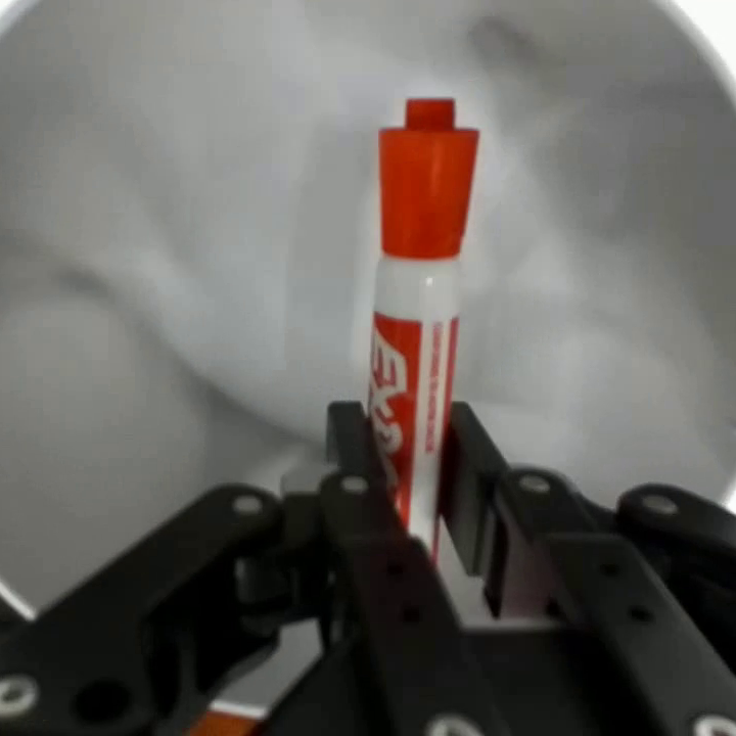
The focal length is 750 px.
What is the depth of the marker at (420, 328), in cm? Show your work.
Actual size ≈ 1.6 cm
Edges: (372, 324), (457, 332)
Size in pixels = √((457 − 372)² + (332 − 324)²) = 85 px
Distance = focal length × actual size ÷ size in pixels = 750 × 1.6 ÷ 85 = 14.1 cm
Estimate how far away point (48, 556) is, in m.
0.161
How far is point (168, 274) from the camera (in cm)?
19.3
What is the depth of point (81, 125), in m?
0.151
